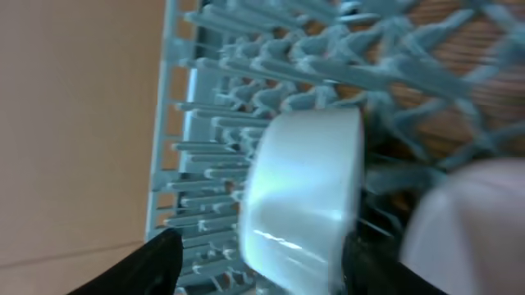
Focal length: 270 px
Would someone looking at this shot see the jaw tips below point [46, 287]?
no
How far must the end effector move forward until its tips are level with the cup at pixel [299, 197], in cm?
2.8
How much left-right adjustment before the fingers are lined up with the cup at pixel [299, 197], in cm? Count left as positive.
-1.7
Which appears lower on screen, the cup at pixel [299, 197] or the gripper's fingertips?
the gripper's fingertips
